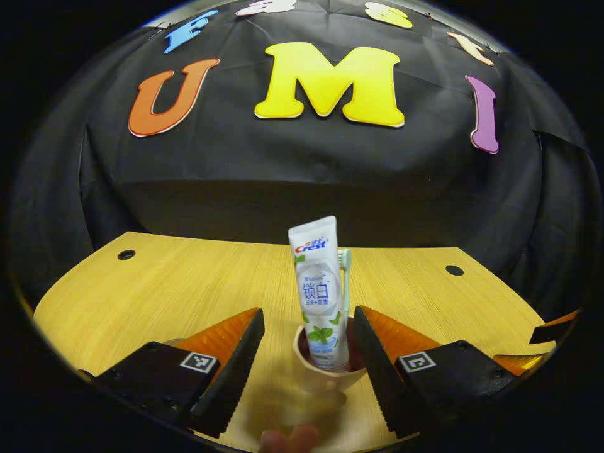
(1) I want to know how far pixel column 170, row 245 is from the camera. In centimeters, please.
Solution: 45.0 cm
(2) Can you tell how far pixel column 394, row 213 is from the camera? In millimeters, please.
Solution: 458 mm
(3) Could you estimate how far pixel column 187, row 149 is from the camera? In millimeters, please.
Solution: 409 mm
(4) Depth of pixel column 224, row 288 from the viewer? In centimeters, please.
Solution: 32.8 cm
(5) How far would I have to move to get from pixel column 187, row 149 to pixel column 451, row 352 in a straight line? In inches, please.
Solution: 22.8 in
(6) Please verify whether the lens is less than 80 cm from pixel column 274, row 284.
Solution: yes
